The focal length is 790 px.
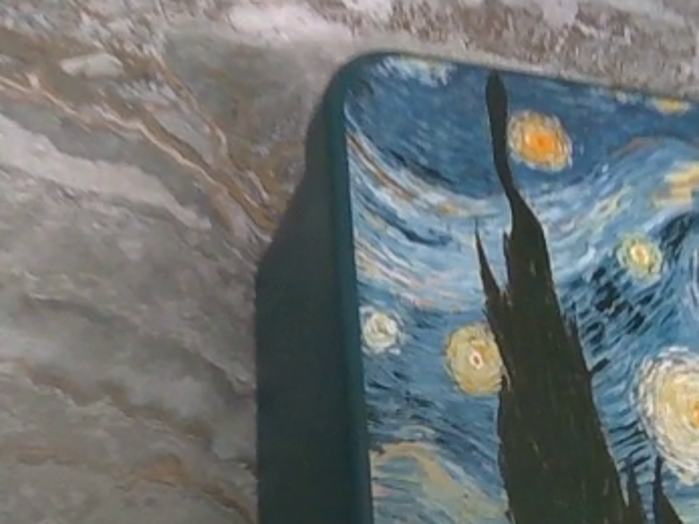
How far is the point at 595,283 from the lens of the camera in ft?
0.455

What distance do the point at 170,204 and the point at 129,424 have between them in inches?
2.36

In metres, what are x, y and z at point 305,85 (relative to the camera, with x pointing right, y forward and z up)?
(-0.014, 0.238, 0.052)

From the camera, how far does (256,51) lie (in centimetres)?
23.9

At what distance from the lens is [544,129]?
0.152m

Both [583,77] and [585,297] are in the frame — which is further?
[583,77]

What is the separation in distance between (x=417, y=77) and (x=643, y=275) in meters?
0.053

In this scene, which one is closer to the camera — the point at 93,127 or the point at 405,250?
the point at 405,250

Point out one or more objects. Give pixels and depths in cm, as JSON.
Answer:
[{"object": "box", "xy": [597, 377], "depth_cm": 13.0}]

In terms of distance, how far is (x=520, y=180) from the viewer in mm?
144

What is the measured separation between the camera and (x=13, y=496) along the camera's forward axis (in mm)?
162

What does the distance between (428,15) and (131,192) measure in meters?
0.123

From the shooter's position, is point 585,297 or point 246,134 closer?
point 585,297

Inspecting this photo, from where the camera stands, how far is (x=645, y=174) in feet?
0.506

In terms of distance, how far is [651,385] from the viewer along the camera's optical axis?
0.133 meters

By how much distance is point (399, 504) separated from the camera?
0.360 ft

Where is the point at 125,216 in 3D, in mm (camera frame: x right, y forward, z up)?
(-58, 200, 12)

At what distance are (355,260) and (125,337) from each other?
3.28 inches
